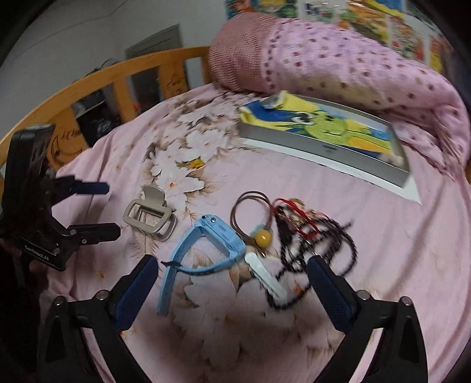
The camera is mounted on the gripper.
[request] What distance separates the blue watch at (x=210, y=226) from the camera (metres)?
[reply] The blue watch at (x=210, y=226) appears at a camera distance of 0.170 metres.
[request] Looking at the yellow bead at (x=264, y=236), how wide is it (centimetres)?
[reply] Measured across, the yellow bead at (x=264, y=236) comes to 1.8 centimetres.
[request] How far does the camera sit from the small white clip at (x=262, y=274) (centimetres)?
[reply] The range from the camera to the small white clip at (x=262, y=274) is 16.3 centimetres.
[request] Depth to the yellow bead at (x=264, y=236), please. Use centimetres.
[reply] Looking through the camera, the yellow bead at (x=264, y=236) is about 18.0 centimetres away.
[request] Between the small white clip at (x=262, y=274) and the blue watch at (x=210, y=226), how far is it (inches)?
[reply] The vector from the blue watch at (x=210, y=226) to the small white clip at (x=262, y=274) has a length of 2.7 inches.
